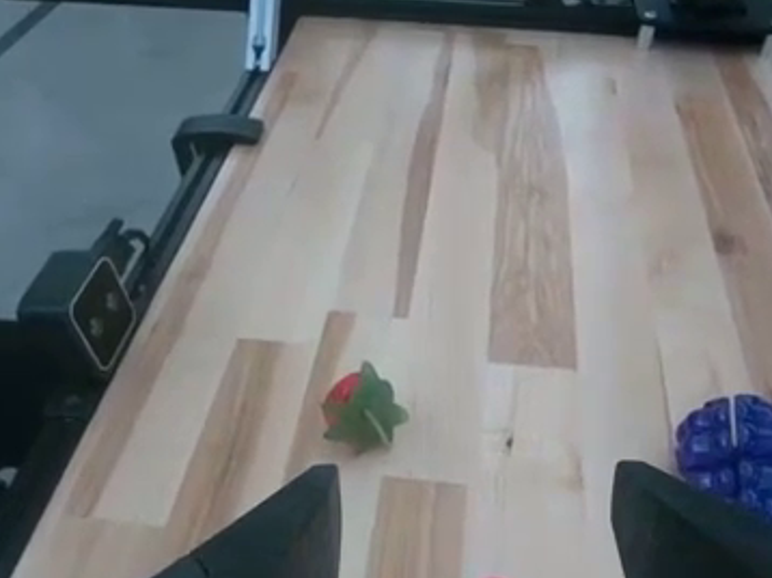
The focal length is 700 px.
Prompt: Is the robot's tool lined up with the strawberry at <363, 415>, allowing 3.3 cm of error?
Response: no

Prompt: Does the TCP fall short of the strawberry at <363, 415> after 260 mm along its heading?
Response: no

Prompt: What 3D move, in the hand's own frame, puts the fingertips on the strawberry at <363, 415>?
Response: 3.2 cm left / 7.1 cm down / 18.6 cm forward

